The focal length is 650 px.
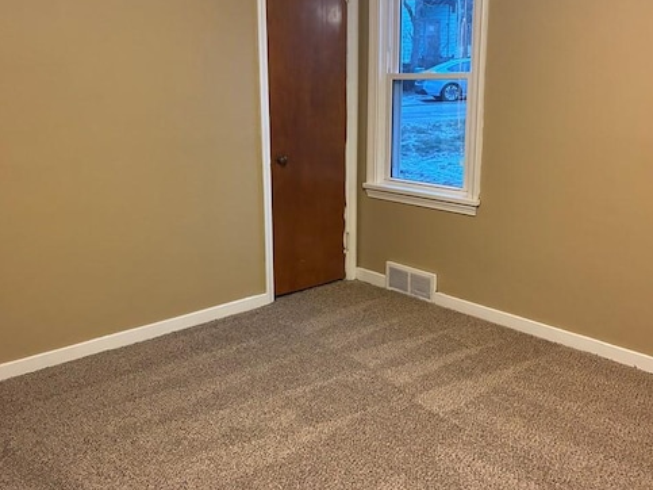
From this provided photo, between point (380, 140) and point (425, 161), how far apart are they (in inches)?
12.9

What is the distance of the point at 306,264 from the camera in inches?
164

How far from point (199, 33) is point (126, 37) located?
0.41 metres

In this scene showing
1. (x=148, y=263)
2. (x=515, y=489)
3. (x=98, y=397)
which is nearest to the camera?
(x=515, y=489)

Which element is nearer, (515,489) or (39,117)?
(515,489)

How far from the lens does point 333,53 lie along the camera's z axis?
394cm

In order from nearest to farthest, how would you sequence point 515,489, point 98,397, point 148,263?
point 515,489 < point 98,397 < point 148,263

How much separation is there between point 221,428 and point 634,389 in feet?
5.92

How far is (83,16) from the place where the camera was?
9.55 feet

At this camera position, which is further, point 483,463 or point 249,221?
point 249,221

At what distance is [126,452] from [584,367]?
2.10 m

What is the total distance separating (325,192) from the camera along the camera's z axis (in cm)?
413

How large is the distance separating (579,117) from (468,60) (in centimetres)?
73

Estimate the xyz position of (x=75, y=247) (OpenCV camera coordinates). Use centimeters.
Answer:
(-123, 1, 311)

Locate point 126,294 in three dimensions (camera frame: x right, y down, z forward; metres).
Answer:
(-1.05, 0.26, 3.35)

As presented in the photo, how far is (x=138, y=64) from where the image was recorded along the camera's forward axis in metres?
3.12

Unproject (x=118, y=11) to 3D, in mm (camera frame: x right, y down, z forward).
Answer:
(-987, -1106, 3009)

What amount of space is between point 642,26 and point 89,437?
2843 mm

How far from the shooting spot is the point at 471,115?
3.53 metres

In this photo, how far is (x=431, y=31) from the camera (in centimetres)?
371

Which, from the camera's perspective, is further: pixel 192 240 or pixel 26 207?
pixel 192 240

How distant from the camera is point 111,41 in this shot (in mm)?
3014

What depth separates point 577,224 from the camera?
3201mm
